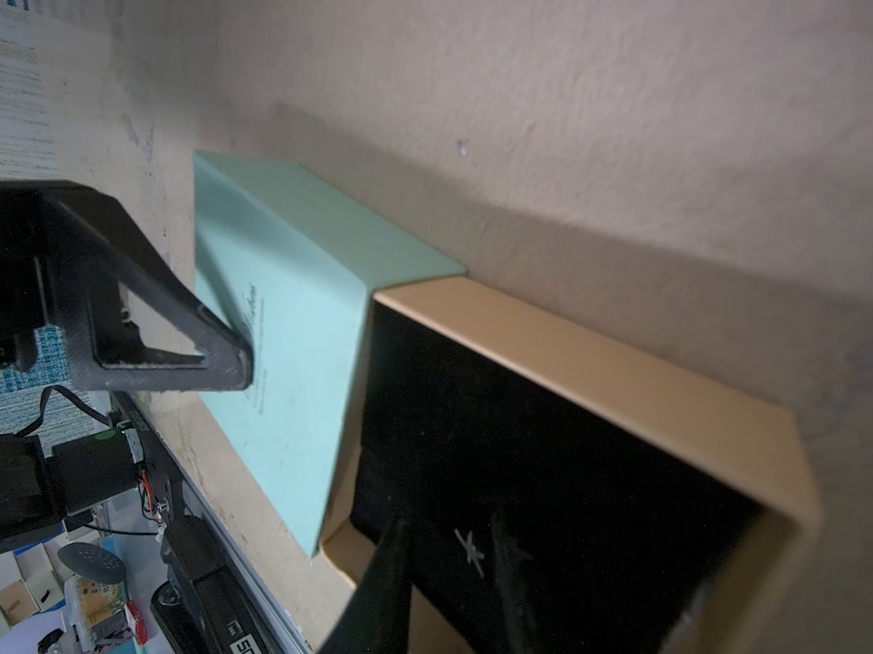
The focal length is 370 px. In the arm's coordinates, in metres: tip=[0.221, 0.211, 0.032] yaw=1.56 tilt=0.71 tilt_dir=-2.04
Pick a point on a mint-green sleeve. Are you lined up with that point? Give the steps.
Mint-green sleeve: at (297, 316)
Where the gripper would land if it went straight down: (452, 533)
Gap right in the picture: about -0.041 m
Gap up in the picture: about 0.052 m
Picture right, in the arm's axes = (cos(yaw), sin(yaw)) = (cos(1.56), sin(1.56)) = (0.011, 1.000)
Picture up, in the arm's axes = (-sin(yaw), cos(yaw)) = (-1.000, 0.011)
Move = gap right * picture right + gap up * picture up = -0.041 * (0.011, 1.000) + 0.052 * (-1.000, 0.011) = (-0.052, -0.040) m
Target = tip + move = (0.221, 0.211) + (-0.052, -0.040) = (0.169, 0.171) m
Length of the move = sqrt((-0.052)^2 + (-0.040)^2) = 0.066 m
Lined up (within 0.02 m)? 0.066 >= 0.02, so no
